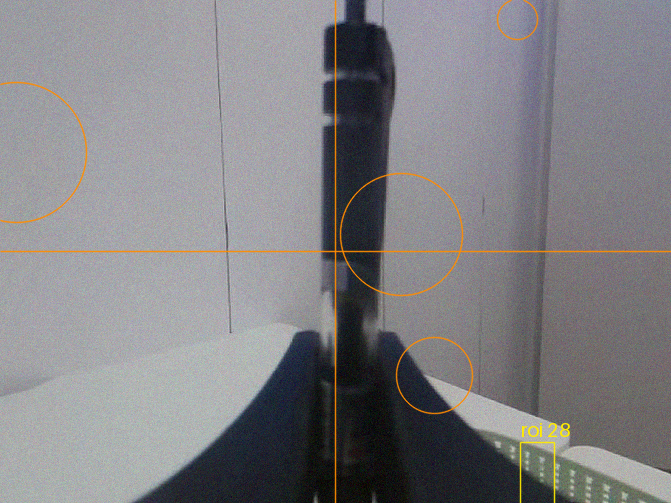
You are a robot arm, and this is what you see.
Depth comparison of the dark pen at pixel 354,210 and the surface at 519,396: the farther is the surface at 519,396.
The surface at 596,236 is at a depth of 1.51 meters.
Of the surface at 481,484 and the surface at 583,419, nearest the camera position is the surface at 481,484.
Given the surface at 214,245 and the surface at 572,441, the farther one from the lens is the surface at 572,441.
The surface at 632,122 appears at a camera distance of 1.43 meters.
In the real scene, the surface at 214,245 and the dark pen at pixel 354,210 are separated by 0.85 meters, point to point.
